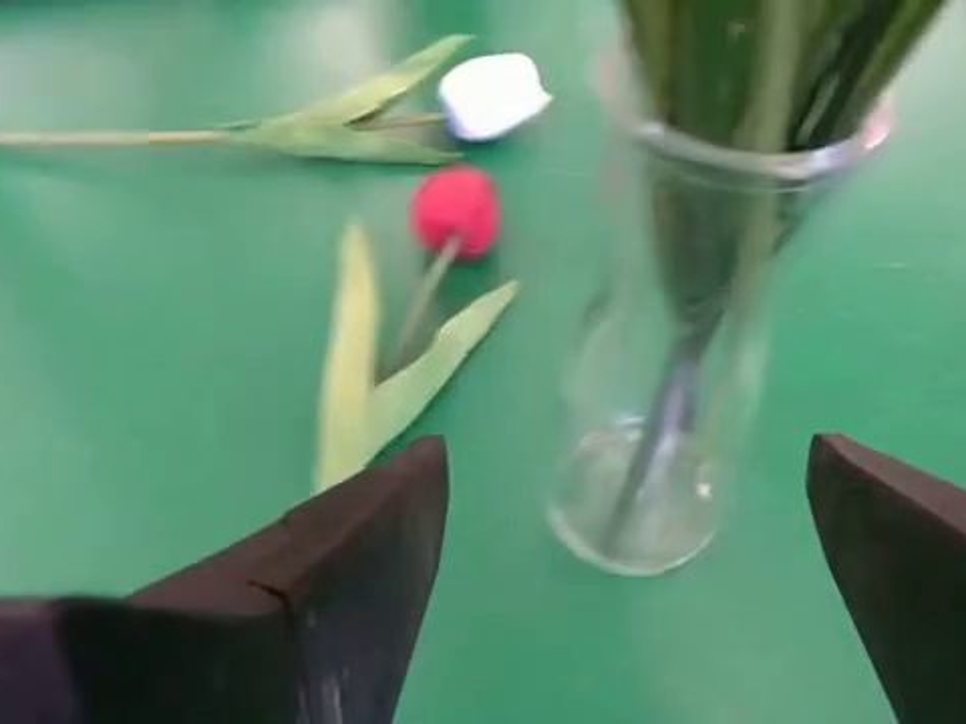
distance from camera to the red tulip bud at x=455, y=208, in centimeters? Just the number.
25.5

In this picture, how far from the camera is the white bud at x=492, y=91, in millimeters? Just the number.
299

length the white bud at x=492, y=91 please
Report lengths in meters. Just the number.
0.050

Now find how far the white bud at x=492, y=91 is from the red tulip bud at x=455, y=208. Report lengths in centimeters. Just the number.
7.8

